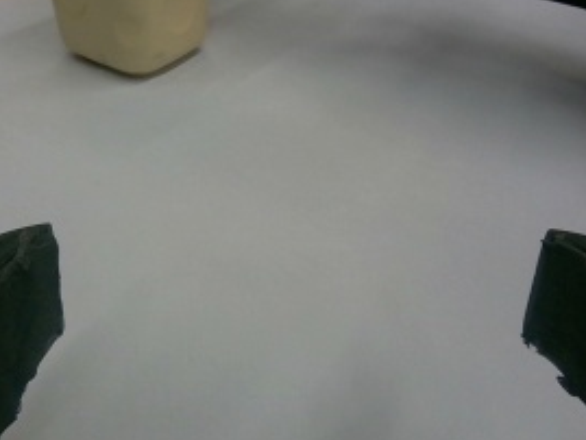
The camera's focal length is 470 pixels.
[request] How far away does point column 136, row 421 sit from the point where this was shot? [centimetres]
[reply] 14.9 cm
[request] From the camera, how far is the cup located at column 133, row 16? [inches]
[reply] 10.8 in
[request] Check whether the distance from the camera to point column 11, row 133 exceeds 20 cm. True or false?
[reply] true
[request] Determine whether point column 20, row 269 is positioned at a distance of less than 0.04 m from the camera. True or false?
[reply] false
